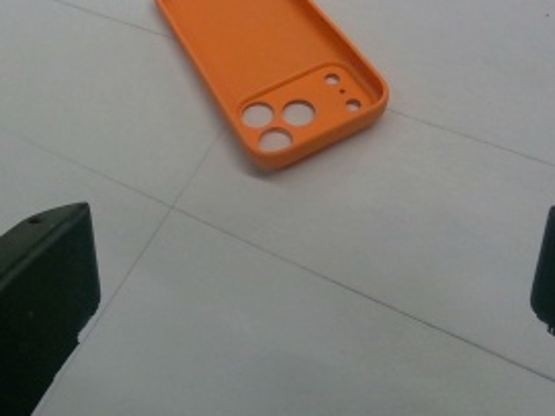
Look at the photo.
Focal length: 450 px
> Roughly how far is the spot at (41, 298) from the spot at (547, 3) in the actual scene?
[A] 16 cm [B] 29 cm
[B] 29 cm
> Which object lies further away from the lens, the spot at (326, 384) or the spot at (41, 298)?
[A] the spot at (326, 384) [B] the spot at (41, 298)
[A] the spot at (326, 384)
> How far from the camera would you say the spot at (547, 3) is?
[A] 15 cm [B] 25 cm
[B] 25 cm
